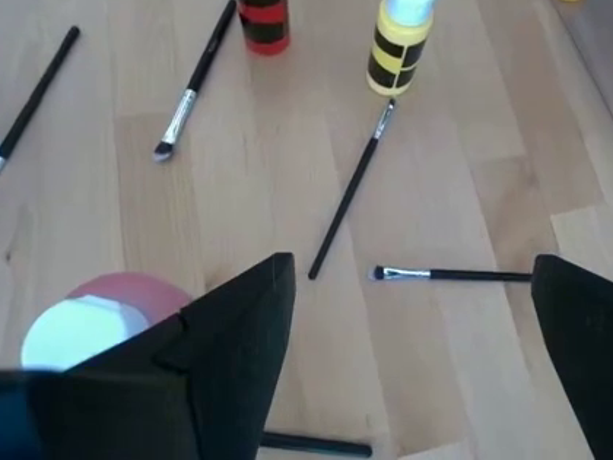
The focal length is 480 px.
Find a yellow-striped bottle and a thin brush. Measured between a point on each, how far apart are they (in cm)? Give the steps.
Yellow-striped bottle: at (403, 22), depth ≈ 27.4 cm
Thin brush: at (391, 104), depth ≈ 34.5 cm
Offset across the image ≈ 3.4 cm
Depth offset = 34.5 − 27.4 = 7.1 cm
Straight-line distance = √(offset across the image² + depth offset²) = √(3.4² + 7.1²) = 7.9 cm
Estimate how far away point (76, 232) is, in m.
0.293
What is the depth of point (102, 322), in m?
0.131
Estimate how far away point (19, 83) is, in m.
0.319
